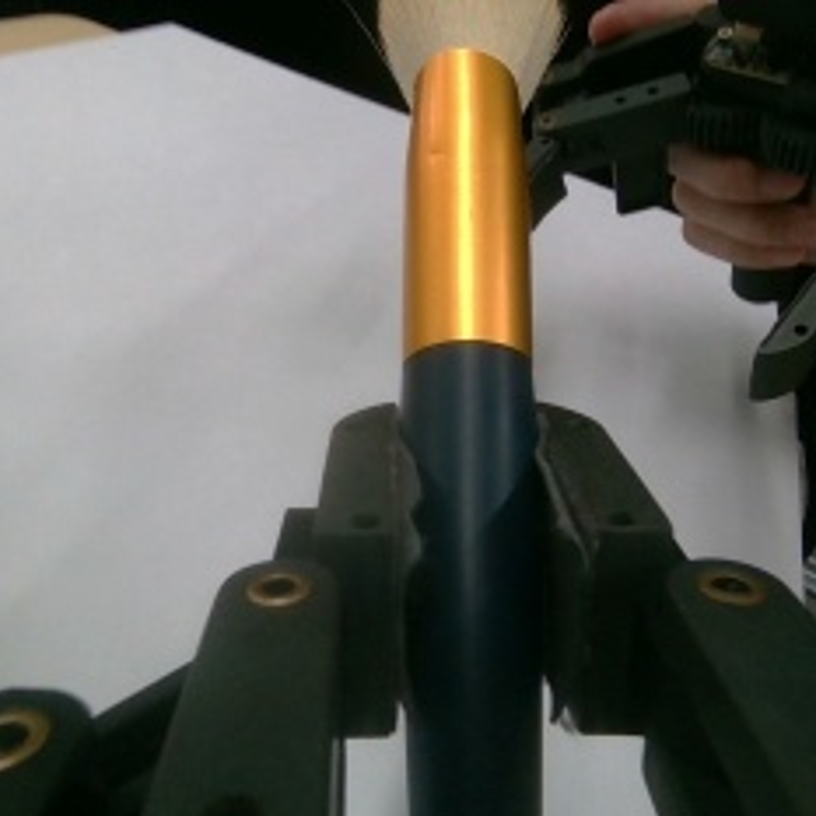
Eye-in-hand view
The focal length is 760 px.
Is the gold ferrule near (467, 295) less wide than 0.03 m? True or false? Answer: True
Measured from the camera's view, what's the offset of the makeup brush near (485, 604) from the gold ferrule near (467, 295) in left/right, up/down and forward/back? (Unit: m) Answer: Right 0.001 m, then down 0.032 m, then back 0.007 m
